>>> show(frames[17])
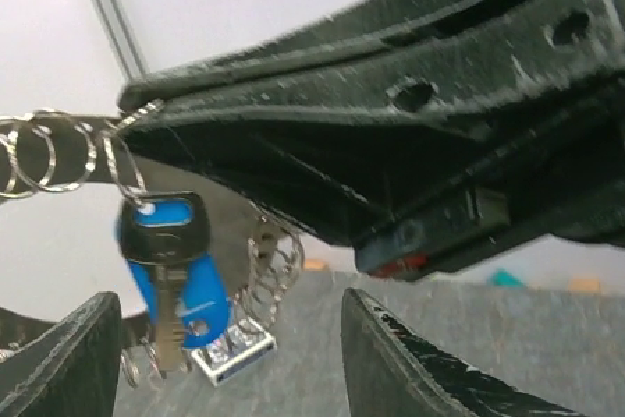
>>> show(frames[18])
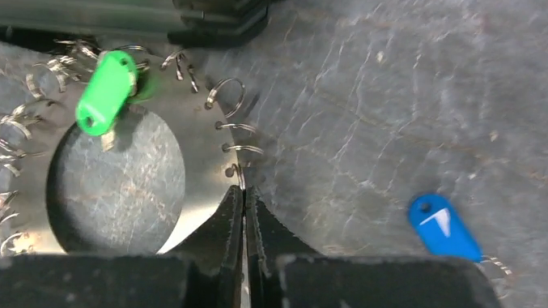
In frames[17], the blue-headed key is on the left.
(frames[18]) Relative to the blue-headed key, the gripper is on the left.
